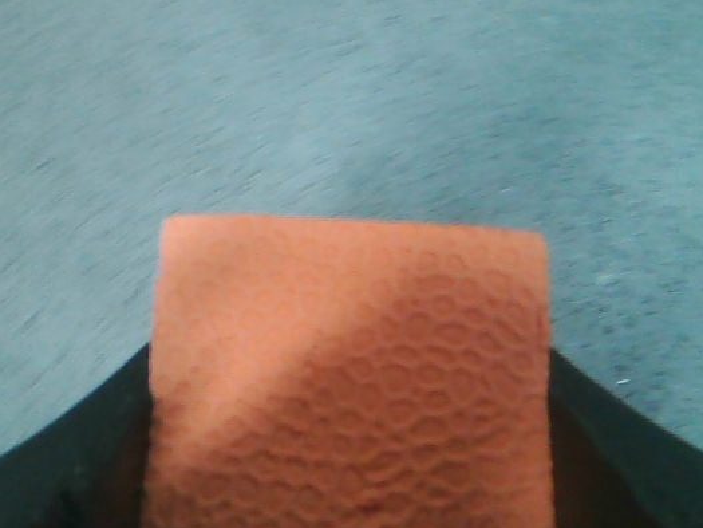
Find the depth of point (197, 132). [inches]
11.8 inches
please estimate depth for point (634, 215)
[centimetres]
25.2 centimetres
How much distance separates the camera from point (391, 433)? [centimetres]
9.0 centimetres
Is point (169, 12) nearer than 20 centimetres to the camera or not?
no
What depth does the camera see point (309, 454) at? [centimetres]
8.9 centimetres
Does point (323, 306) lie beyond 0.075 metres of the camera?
yes
